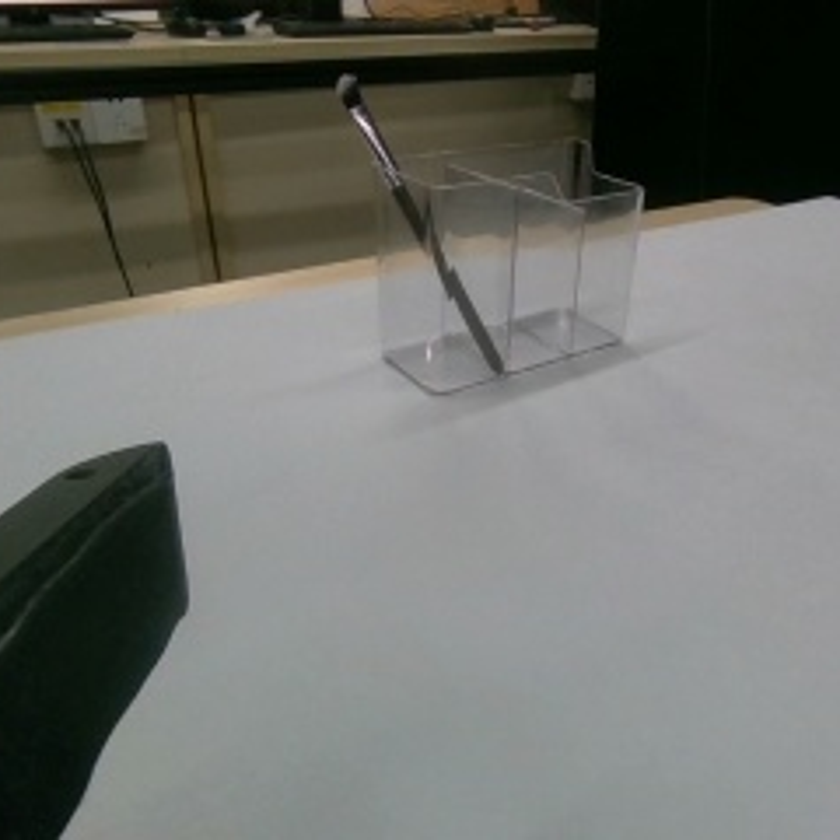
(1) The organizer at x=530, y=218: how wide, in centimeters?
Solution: 13.2cm or so.
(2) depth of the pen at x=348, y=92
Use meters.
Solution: The camera is 0.342m from the pen at x=348, y=92.
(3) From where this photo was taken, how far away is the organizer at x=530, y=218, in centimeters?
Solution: I'd estimate 34.8cm.
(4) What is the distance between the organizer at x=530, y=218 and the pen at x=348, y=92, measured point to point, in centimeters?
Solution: About 10.0cm, straight-line.
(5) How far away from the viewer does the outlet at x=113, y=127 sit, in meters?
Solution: I'd say 1.300m.
